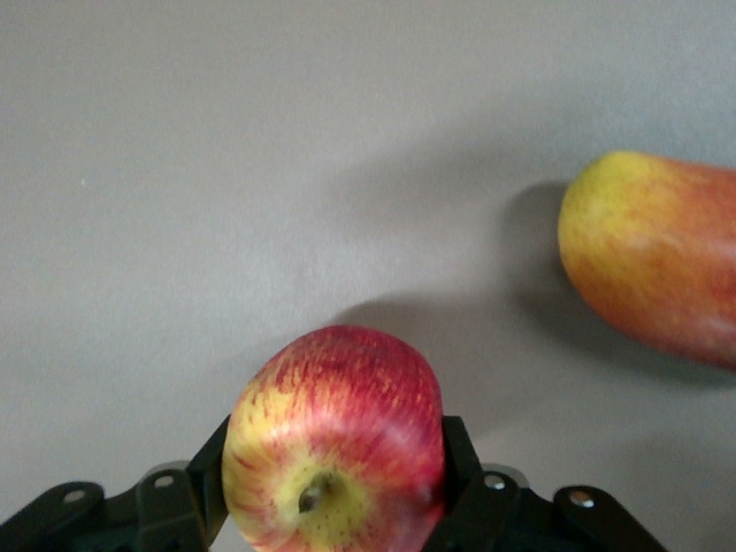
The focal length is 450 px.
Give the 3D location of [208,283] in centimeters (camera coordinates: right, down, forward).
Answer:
(-7.2, 0.1, 19.8)

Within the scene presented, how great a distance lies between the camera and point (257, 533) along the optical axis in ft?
0.39

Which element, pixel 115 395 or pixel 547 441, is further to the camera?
pixel 115 395

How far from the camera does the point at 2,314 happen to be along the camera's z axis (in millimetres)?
211

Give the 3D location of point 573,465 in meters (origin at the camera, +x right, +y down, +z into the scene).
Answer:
(0.086, 0.079, 0.189)

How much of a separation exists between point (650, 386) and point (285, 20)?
213mm

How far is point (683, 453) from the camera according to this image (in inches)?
7.24

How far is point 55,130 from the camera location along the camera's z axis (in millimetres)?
198

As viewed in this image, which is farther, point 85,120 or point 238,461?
point 85,120

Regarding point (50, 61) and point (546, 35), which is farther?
point (50, 61)

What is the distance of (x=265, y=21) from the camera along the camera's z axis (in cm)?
18.3

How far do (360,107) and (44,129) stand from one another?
14.4 centimetres

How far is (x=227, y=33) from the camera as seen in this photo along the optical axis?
186 mm

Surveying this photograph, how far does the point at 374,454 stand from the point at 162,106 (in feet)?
0.56

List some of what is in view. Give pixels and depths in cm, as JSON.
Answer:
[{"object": "apple", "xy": [335, 438], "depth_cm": 11.4}]

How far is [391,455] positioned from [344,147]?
0.406ft

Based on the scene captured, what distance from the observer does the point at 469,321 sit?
0.615 feet

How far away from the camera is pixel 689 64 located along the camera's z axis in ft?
0.55
